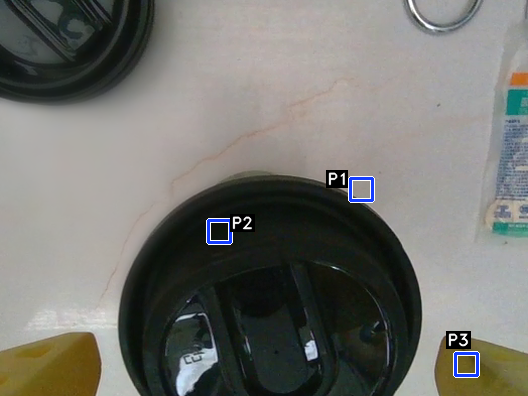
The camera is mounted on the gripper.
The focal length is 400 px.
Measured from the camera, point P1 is 22.1 cm away.
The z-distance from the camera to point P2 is 10.2 cm.
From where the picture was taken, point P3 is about 8.1 cm away.
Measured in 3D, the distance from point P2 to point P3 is 6.3 cm.
